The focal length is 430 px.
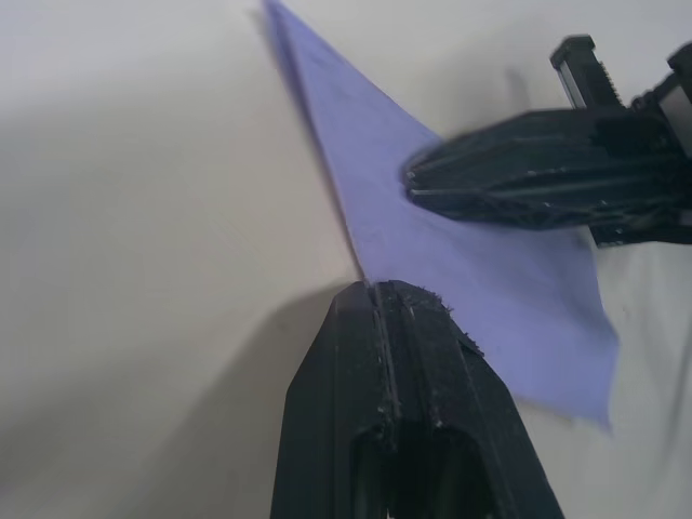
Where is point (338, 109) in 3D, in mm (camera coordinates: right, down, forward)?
(-2, -41, 116)

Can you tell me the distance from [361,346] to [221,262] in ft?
0.14

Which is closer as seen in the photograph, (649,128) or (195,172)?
(195,172)

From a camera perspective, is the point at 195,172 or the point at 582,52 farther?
the point at 582,52

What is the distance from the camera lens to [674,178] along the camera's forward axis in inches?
4.83

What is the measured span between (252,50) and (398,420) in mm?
100

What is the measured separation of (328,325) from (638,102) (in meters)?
0.13

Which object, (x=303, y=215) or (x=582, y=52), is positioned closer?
(x=303, y=215)

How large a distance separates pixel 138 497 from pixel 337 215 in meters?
0.07

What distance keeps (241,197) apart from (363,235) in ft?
0.10

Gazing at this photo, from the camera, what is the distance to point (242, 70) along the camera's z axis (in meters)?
0.11

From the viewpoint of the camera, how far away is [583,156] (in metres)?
0.12

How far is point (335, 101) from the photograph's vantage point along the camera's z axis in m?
0.12

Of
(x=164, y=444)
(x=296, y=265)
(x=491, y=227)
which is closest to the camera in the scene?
(x=164, y=444)

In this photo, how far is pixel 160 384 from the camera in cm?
8.1

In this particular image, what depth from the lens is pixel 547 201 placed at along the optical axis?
0.12m

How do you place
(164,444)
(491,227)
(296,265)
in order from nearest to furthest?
(164,444) → (296,265) → (491,227)

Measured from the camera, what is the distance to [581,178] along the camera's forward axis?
118mm

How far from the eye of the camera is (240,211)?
0.10 m

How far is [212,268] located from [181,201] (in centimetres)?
1.7

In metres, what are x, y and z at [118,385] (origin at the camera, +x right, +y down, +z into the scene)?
(-0.042, 0.024, 0.078)

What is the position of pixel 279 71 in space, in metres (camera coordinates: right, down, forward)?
(-0.018, -0.050, 0.113)

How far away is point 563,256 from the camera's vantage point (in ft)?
0.50
